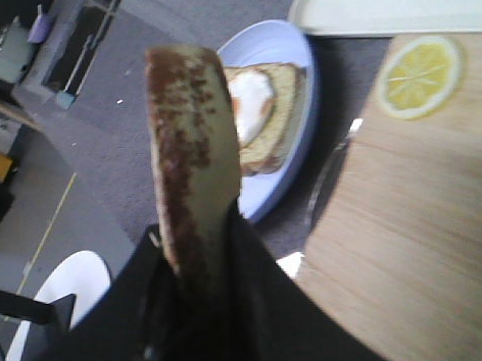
Depth comparison of the plate at (269,42) and the lemon at (419,78): the farther is the plate.
Lengthwise, the bread at (194,142) comes in at around 55mm.
